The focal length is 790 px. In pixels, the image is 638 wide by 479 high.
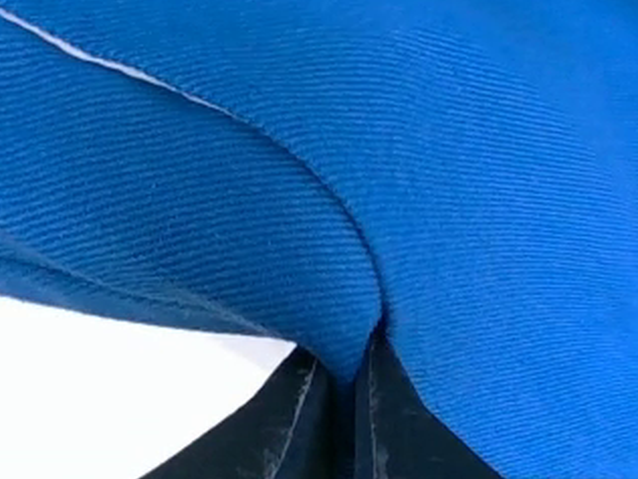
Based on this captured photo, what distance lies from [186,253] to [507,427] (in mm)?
74

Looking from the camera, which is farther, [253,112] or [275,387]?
[253,112]

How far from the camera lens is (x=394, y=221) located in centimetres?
15.0

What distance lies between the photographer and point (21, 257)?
0.138 metres

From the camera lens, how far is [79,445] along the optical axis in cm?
22.2

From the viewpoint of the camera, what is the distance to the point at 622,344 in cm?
17.1

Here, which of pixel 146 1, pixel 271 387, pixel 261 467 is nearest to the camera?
pixel 261 467

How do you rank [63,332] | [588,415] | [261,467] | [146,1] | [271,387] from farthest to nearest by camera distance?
[63,332]
[588,415]
[146,1]
[271,387]
[261,467]

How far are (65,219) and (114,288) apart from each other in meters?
0.015

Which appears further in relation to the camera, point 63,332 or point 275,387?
point 63,332

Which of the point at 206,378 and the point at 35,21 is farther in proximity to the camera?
the point at 206,378

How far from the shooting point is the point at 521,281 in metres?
0.161

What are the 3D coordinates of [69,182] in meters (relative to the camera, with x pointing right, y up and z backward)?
(-0.041, 0.009, -0.133)

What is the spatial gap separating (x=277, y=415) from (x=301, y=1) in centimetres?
7.8

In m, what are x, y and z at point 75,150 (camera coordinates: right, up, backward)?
(-0.040, 0.015, -0.133)

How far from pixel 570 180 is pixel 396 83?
44 mm

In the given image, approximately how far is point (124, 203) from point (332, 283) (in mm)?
38

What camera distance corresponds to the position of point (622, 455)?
0.560 feet

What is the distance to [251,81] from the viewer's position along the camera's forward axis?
0.142 meters

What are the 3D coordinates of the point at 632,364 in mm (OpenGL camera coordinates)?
(71, -28, -173)

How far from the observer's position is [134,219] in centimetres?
13.6

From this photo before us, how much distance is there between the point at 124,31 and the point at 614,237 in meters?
0.109

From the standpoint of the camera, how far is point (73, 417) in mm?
219
